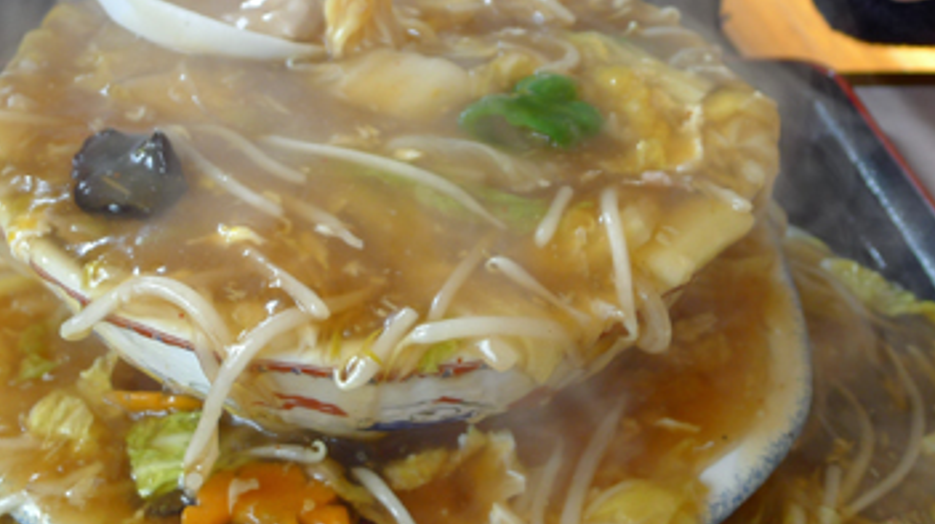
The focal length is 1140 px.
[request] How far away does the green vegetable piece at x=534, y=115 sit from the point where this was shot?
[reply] 28.5 centimetres.
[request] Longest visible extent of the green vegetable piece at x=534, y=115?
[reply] 3.4 centimetres.
